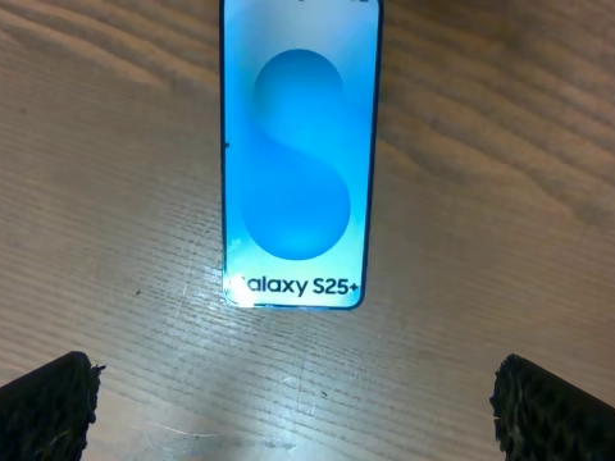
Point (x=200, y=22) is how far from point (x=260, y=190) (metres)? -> Measured in 3D, the distance from point (x=260, y=190) to point (x=200, y=22) is 0.085m.
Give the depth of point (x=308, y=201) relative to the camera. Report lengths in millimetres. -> In this image, the depth of point (x=308, y=201) is roughly 211mm.
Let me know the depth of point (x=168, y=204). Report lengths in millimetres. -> The z-distance from the camera to point (x=168, y=204) is 218mm.
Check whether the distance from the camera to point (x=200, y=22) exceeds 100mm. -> Yep
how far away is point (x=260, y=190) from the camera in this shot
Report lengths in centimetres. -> Point (x=260, y=190) is at a depth of 20.9cm.
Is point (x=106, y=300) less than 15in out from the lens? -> Yep
